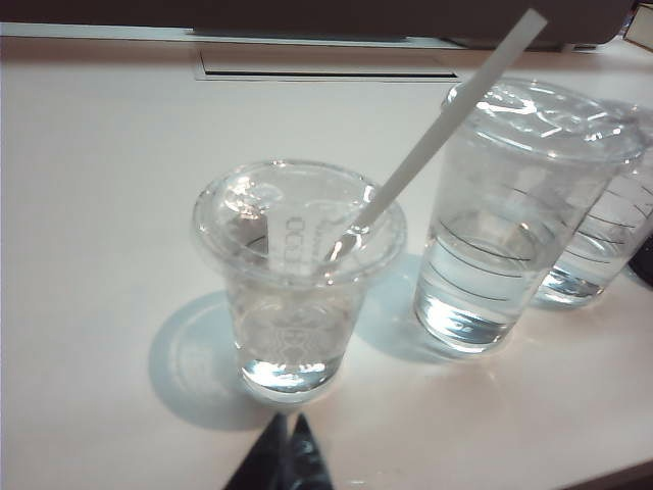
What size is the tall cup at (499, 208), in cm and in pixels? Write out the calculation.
Actual size ≈ 15.7 cm
Endpoints: (418, 317), (583, 97)
Size in pixels = √((583 − 418)² + (317 − 97)²) = 275 px
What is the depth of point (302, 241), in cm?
22.0
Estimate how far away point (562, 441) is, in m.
0.255
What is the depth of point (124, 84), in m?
0.556
